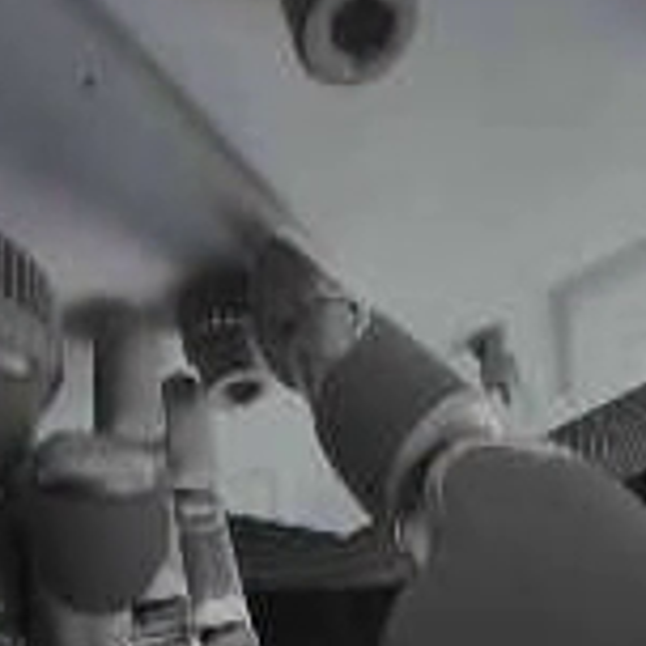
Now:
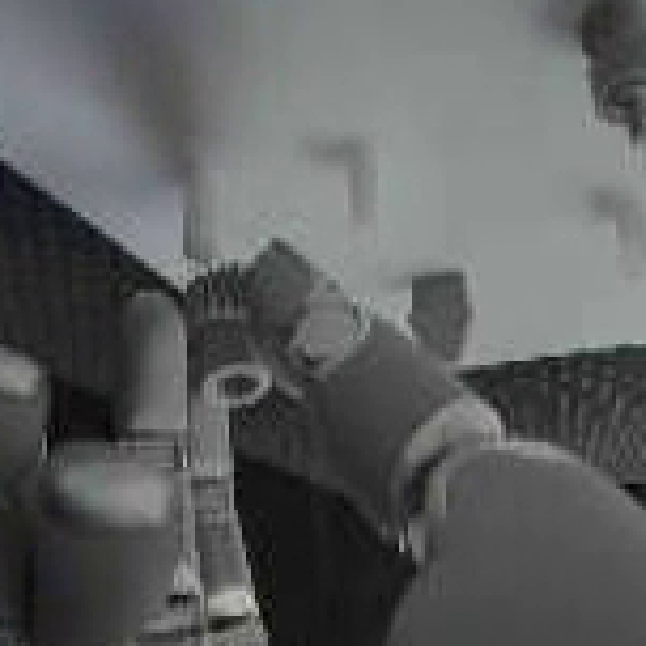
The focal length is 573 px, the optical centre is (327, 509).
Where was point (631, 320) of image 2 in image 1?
[550, 419]
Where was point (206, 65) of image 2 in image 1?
[273, 427]
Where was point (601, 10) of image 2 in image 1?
[477, 336]
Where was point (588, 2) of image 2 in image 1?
[470, 334]
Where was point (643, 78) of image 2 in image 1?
[505, 374]
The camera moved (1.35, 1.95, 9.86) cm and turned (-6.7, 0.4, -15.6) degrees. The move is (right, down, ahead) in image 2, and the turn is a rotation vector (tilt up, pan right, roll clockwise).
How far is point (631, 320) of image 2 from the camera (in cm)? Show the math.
Match in image 1: (550, 419)
Lens distortion: too large to triangulate
Depth by eye ≈ 20.6 cm
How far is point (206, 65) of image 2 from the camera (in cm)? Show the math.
Match in image 1: (273, 427)
Lens distortion: too large to triangulate
Depth by eye ≈ 9.9 cm
